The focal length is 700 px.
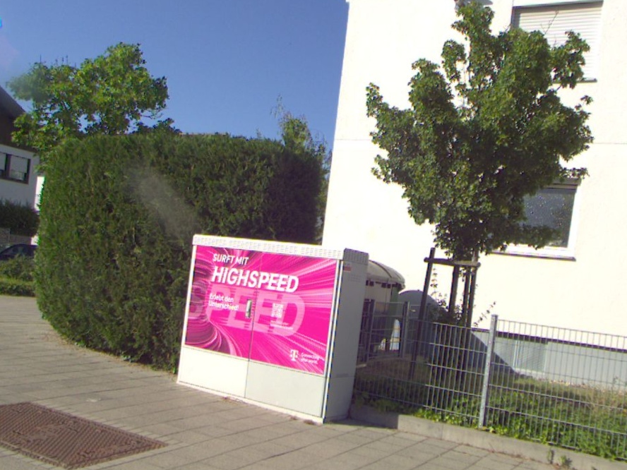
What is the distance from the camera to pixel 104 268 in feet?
28.6

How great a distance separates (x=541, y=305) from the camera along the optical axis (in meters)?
11.3

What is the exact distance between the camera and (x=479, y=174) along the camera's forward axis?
7848 millimetres

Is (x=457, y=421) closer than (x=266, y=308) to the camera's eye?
Yes

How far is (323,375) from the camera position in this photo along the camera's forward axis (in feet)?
21.9

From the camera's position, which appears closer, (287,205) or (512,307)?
(287,205)

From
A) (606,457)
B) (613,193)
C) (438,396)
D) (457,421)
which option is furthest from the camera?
(613,193)

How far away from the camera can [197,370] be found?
759cm

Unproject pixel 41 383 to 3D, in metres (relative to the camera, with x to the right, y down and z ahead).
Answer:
(-2.78, 1.46, 7.05)

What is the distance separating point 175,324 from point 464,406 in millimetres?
3395

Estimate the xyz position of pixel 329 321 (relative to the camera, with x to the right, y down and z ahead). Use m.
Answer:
(0.16, 0.81, 6.75)

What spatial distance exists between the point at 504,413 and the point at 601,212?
551cm

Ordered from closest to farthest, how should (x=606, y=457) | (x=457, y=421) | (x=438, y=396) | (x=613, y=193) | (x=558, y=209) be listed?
(x=606, y=457), (x=457, y=421), (x=438, y=396), (x=613, y=193), (x=558, y=209)

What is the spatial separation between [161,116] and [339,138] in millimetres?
6928

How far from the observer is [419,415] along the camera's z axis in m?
6.76

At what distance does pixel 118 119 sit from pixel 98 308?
9840 millimetres

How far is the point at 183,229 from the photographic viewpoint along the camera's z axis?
805cm

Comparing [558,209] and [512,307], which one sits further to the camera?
[558,209]

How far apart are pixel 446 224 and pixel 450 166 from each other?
76 centimetres

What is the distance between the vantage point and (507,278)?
38.1 feet

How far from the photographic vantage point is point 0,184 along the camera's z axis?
34243 millimetres

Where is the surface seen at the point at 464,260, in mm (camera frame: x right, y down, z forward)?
(1828, 297, 8388)

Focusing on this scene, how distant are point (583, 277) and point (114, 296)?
7.19m
